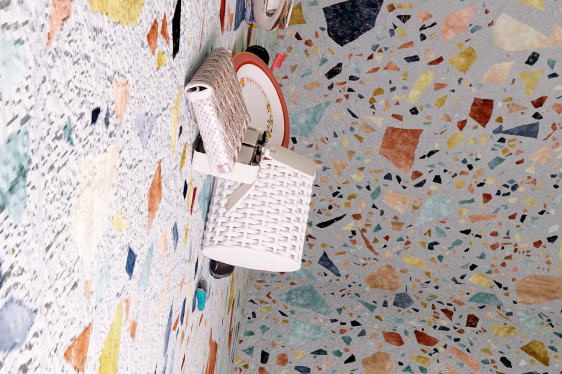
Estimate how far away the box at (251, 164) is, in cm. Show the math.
Edges: (195, 142), (314, 175)
Actual size ~ 18.8 cm
Size in the image = sqrt((314 - 195)**2 + (175 - 142)**2) = 123 px
Focal length ~ 550 px
Distance = focal length * actual size / size in the image = 550 * 18.8 / 123 = 84.1 cm
